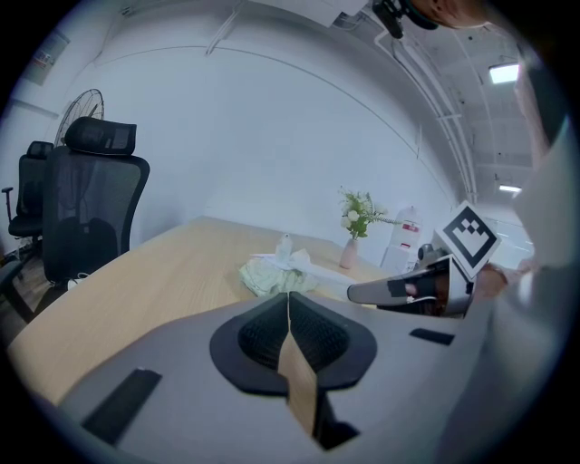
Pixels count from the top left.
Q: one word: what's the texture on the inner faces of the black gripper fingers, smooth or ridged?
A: ridged
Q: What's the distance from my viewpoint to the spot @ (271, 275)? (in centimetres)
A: 23.6 centimeters
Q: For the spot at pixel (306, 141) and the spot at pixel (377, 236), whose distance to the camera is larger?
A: the spot at pixel (377, 236)
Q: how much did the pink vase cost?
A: can't tell from a photo
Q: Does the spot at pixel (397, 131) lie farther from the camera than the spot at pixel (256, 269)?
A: yes
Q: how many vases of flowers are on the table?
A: There is one vase of flowers.
